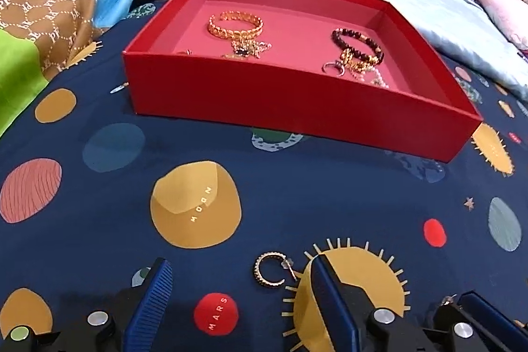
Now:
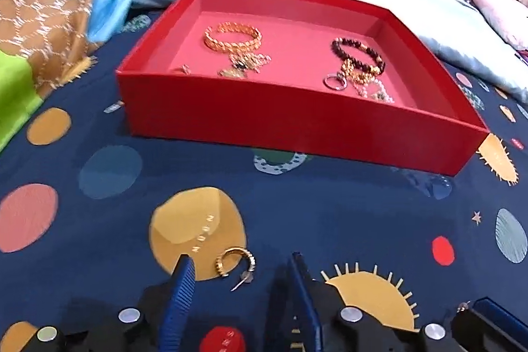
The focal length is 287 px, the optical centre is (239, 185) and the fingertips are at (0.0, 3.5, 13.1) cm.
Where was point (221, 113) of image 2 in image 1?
[221, 92]
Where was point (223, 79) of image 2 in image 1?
[226, 60]
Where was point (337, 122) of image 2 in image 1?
[332, 104]
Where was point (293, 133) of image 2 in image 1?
[291, 115]
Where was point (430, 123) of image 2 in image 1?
[425, 108]
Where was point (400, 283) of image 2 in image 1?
[391, 260]
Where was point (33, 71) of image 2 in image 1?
[41, 54]
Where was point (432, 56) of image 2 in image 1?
[430, 49]
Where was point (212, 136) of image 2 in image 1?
[212, 115]
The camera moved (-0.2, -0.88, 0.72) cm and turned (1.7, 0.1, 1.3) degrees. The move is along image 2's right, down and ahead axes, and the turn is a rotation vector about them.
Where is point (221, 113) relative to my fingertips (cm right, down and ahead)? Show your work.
In image 1: (221, 92)
Lens distortion: too large to triangulate
Depth by eye: about 15.5 cm
Right of the camera = (x - centre x) * depth / focal length = (221 - 239) * 15.5 / 287 = -1.0 cm
Down from the camera = (y - centre y) * depth / focal length = (113 - 185) * 15.5 / 287 = -3.9 cm
Offset = (right, down, depth) - fingertips = (-1.0, -3.9, 15.5) - (0.0, 3.5, 13.1) = (-1.0, -7.4, 2.4) cm
Is that point where the fingertips would close? no
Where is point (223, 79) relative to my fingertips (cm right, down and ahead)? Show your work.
In image 1: (226, 60)
Lens distortion: small
With the camera's turn undone = (226, 60) rotated by (-1.7, -0.1, -1.3) degrees = (223, 70)
Disparity in y = 70 - 79 = -9 px, too small to triangulate
Depth by eye: about 13.7 cm
Right of the camera: about -0.8 cm
Down from the camera: about -5.3 cm
Offset = (right, down, depth) - fingertips = (-0.8, -5.3, 13.7) - (0.0, 3.5, 13.1) = (-0.8, -8.8, 0.6) cm
Is that point where the fingertips would close? no
